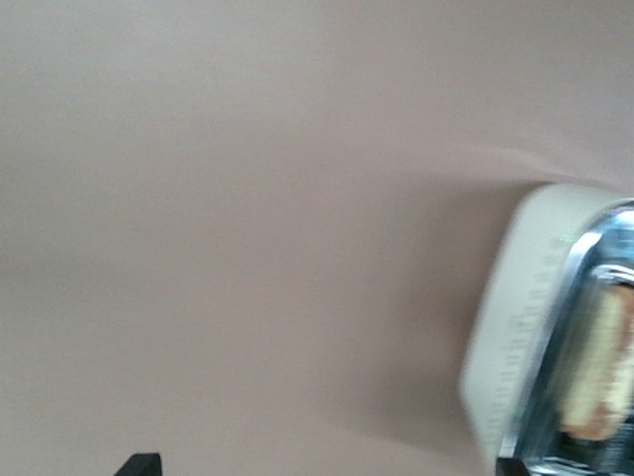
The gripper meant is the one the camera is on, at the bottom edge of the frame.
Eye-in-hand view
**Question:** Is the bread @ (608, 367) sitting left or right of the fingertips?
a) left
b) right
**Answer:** b) right

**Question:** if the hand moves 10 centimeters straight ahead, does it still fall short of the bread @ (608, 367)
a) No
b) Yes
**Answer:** b) Yes

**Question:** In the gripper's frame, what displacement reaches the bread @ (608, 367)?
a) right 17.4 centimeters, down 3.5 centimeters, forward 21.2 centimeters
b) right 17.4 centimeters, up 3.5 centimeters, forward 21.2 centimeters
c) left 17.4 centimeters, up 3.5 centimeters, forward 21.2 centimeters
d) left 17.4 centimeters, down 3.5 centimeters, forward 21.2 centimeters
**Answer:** a) right 17.4 centimeters, down 3.5 centimeters, forward 21.2 centimeters

